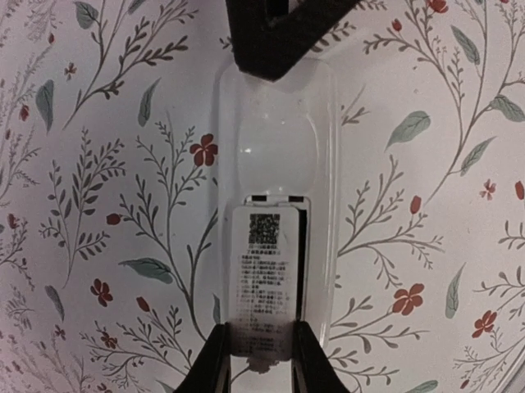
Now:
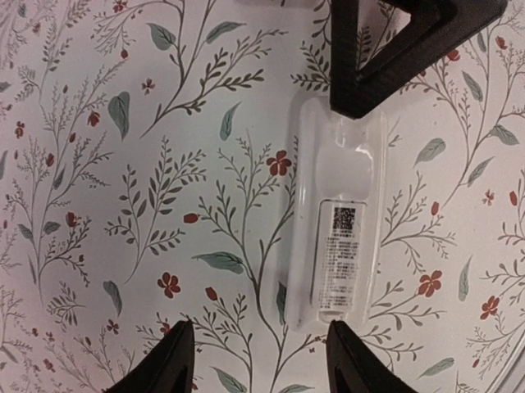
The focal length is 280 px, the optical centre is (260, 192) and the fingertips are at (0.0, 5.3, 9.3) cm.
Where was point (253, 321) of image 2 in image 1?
[190, 336]
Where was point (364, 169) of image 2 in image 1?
[304, 153]
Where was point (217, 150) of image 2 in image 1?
[136, 138]
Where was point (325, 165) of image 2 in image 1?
[247, 150]
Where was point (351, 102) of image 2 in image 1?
[262, 57]
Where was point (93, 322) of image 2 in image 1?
[44, 327]
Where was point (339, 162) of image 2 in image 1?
[266, 145]
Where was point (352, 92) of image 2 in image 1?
[261, 41]
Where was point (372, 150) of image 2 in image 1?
[316, 126]
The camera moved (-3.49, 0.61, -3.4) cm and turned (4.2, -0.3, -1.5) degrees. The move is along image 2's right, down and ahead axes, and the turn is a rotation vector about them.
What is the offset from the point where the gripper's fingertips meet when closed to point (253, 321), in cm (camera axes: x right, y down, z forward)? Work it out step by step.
Same point in image 1: (190, 336)
Lens distortion: too large to triangulate
Depth ≈ 16.4 cm
Right of the camera ≈ -0.5 cm
Down from the camera ≈ 8.1 cm
From the fingertips = (right, down, depth) - fingertips = (-0.5, 8.1, 16.4) - (0.0, 5.3, 9.3) = (-0.5, 2.8, 7.1) cm
If I closed now, would that point be between the fingertips? no
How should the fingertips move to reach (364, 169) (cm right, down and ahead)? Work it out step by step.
Same point in image 1: (304, 153)
Lens distortion: too large to triangulate
Depth ≈ 13.3 cm
Right of the camera ≈ 5.2 cm
Down from the camera ≈ -1.2 cm
From the fingertips = (right, down, depth) - fingertips = (5.2, -1.2, 13.3) - (0.0, 5.3, 9.3) = (5.2, -6.5, 4.0) cm
If I closed now, would that point be between the fingertips? no
